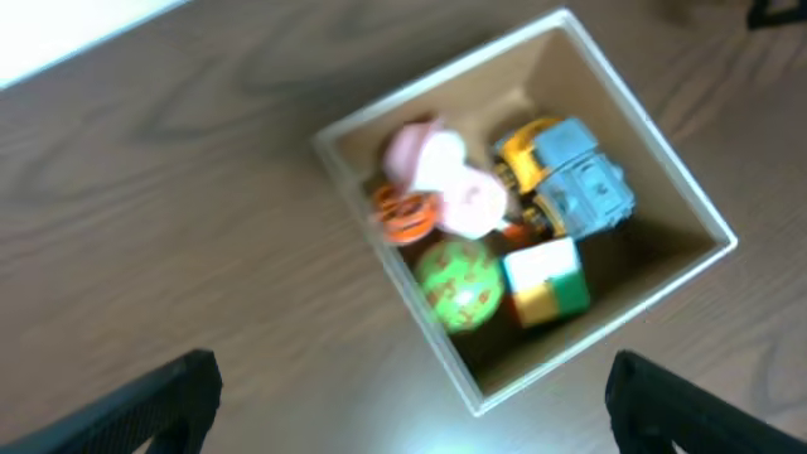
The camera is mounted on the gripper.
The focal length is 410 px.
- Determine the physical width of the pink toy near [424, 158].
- About 5.7 centimeters, judging by the image.
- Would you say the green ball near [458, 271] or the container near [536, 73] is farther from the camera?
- the container
